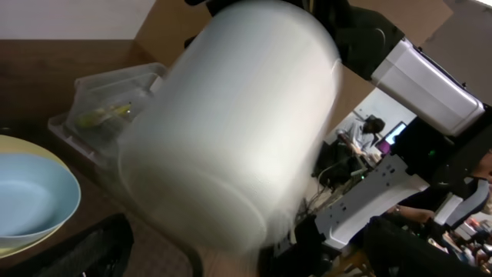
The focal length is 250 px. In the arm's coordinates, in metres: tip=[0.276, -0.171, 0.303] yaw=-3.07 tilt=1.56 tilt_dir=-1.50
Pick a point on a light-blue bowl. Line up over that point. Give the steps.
Light-blue bowl: pixel (40, 188)
Going straight down, the gripper lands at: (245, 227)
Gap right in the image ≈ -0.142 m
Gap up in the image ≈ 0.208 m
Image right, in the arm's axes = (cos(yaw), sin(yaw)) = (cos(-3.07), sin(-3.07)) = (-0.997, -0.072)
Image up, in the arm's axes = (-sin(yaw), cos(yaw)) = (0.072, -0.997)
Move = gap right × image right + gap up × image up = -0.142 × (-0.997, -0.072) + 0.208 × (0.072, -0.997) = (0.157, -0.197) m
Target = tip + move = (0.276, -0.171) + (0.157, -0.197) = (0.433, -0.368) m
Length of the move = √(0.157² + (-0.197)²) = 0.252 m
Already lined up (within 0.02 m)? 0.252 ≥ 0.02, so no
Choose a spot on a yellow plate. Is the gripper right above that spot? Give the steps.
Yellow plate: pixel (12, 145)
Going straight down, the gripper lands at: (245, 227)
Gap right in the image ≈ -0.208 m
Gap up in the image ≈ 0.242 m
Image right, in the arm's axes = (cos(yaw), sin(yaw)) = (cos(-3.07), sin(-3.07)) = (-0.997, -0.072)
Image up, in the arm's axes = (-sin(yaw), cos(yaw)) = (0.072, -0.997)
Move = gap right × image right + gap up × image up = -0.208 × (-0.997, -0.072) + 0.242 × (0.072, -0.997) = (0.225, -0.226) m
Target = tip + move = (0.276, -0.171) + (0.225, -0.226) = (0.501, -0.397) m
Length of the move = √(0.225² + (-0.226)²) = 0.319 m
Lined up (within 0.02 m)? 0.319 ≥ 0.02, so no
